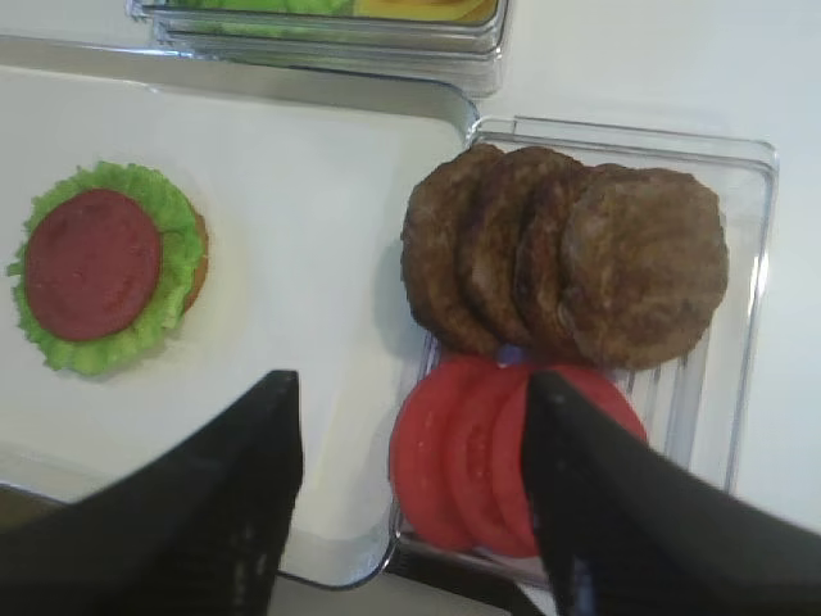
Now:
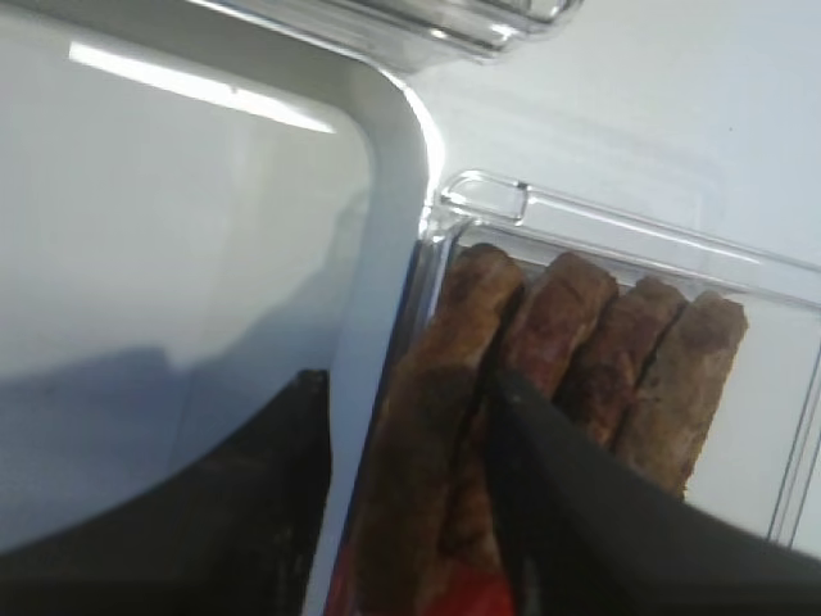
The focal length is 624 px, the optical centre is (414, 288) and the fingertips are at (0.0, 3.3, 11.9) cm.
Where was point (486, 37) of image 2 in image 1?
[477, 48]
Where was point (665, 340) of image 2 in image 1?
[596, 180]
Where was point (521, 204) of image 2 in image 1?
[514, 127]
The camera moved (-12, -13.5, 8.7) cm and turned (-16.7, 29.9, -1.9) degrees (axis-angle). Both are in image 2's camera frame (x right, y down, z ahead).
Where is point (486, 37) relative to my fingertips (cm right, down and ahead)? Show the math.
Match in image 1: (477, 48)
Lens distortion: small
Without the rotation = (477, 48) rotated by (16.7, -29.9, 1.9) degrees = (125, -240)
Disparity in x = 125 - 486 = -361 px
Pixels from centre = 125 - 414 = -289 px
Depth = (focal length * move right - pixels from centre * move ahead) / disparity = (624 * (-12) - (-289) * 8.7) / (-361) = (-7488 - (-2514.3)) / (-361) = -4973.7 / (-361) = 13.8 cm
Right of the camera = (x - centre x) * depth / focal length = (486 - 414) * 13.8 / 624 = 1.6 cm
Down from the camera = (y - centre y) * depth / focal length = (37 - 288) * 13.8 / 624 = -5.6 cm
Offset = (right, down, depth) - fingertips = (1.6, -5.6, 13.8) - (0.0, 3.3, 11.9) = (1.6, -8.9, 1.9) cm
Between the fingers? no
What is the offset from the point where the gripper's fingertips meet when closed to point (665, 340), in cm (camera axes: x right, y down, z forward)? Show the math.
Match in image 1: (596, 180)
Lens distortion: small
Without the rotation = (596, 180) rotated by (16.7, -29.9, 1.9) degrees = (269, -23)
Disparity in x = 269 - 665 = -396 px
Pixels from centre = 269 - 414 = -145 px
Depth = (focal length * move right - pixels from centre * move ahead) / disparity = (624 * (-12) - (-145) * 8.7) / (-396) = (-7488 - (-1261.5)) / (-396) = -6226.5 / (-396) = 15.7 cm
Right of the camera = (x - centre x) * depth / focal length = (665 - 414) * 15.7 / 624 = 6.3 cm
Down from the camera = (y - centre y) * depth / focal length = (340 - 288) * 15.7 / 624 = 1.3 cm
Offset = (right, down, depth) - fingertips = (6.3, 1.3, 15.7) - (0.0, 3.3, 11.9) = (6.3, -2.0, 3.8) cm
Between the fingers? no
